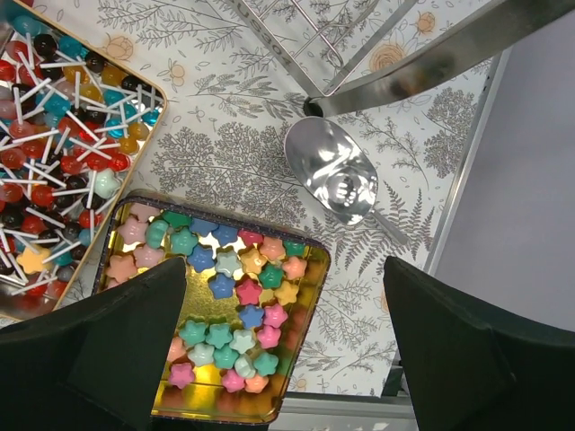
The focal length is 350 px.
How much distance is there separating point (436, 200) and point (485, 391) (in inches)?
13.01

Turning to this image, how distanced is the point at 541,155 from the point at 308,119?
0.243 meters

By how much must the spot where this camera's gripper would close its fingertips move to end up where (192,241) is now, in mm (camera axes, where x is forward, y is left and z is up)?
(148, 79, 0)

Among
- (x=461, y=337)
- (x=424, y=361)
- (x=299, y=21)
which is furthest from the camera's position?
(x=299, y=21)

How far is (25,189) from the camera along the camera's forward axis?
256 millimetres

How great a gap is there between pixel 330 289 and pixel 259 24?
0.247m

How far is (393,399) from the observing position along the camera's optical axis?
41.9 centimetres

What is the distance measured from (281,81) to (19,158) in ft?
0.684

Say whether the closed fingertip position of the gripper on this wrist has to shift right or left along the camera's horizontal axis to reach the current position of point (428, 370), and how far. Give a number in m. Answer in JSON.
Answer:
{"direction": "right", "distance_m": 0.042}

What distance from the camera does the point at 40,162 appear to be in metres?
0.256

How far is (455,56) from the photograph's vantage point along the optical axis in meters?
0.165

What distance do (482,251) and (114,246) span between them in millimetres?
362

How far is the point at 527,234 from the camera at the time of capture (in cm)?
33.5

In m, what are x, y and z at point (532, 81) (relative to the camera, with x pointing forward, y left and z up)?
(0.362, -0.254, 0.144)

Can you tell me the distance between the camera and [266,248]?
0.317 meters

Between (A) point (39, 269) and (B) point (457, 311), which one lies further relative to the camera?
(A) point (39, 269)

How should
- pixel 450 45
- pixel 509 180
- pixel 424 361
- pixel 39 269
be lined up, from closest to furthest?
pixel 424 361 < pixel 450 45 < pixel 39 269 < pixel 509 180

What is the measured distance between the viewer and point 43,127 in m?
0.255

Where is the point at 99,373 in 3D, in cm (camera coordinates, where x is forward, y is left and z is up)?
(8.1, 4.4, -3.6)

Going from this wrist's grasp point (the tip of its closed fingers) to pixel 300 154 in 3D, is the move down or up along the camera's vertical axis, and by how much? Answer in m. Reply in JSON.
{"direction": "up", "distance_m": 0.067}

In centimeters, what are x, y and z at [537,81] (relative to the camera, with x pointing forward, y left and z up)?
(35.7, -25.6, 14.2)

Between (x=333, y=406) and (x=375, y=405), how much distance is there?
0.181 ft

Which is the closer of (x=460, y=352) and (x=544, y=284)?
(x=460, y=352)

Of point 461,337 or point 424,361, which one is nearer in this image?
point 461,337

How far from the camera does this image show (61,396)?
0.068 metres

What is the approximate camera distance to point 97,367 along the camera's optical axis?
8.0cm

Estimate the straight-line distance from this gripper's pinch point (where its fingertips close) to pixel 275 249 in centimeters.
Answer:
17.0
